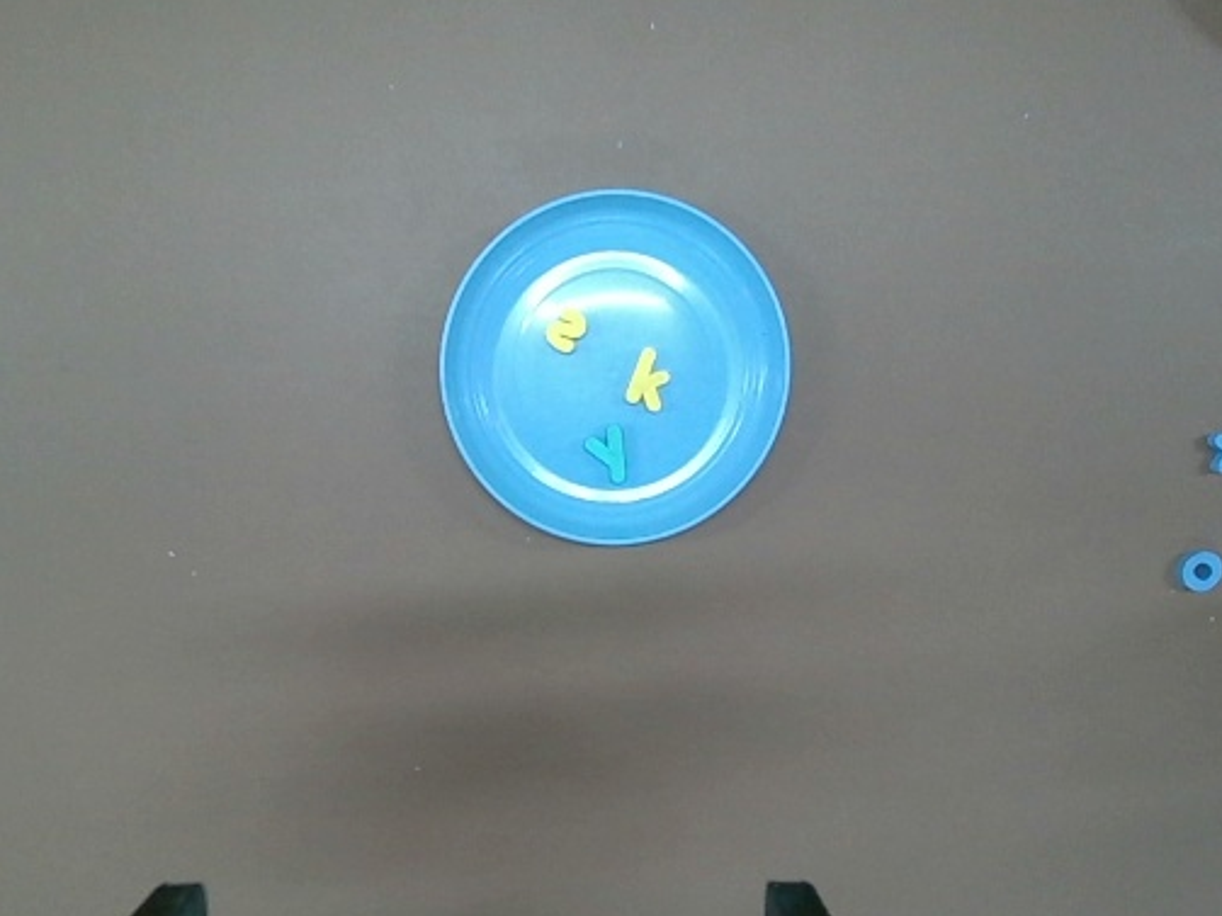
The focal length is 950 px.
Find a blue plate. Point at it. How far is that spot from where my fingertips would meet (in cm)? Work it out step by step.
Where the fingertips would meet: pixel (490, 903), depth ~ 16.4 cm
Blue plate: pixel (615, 360), depth ~ 54.7 cm
Forward = object depth - fingertip depth = 54.7 - 16.4 = 38.3 cm
Right of the fingertips ~ 4.9 cm
Down from the fingertips ~ -17.1 cm
Distance = sqrt(forward**2 + right**2 + down**2) = sqrt(38.3**2 + 4.9**2 + (-17.1)**2) = 42.2 cm
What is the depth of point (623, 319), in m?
0.543
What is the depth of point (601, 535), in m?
0.552
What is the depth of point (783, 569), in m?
0.576
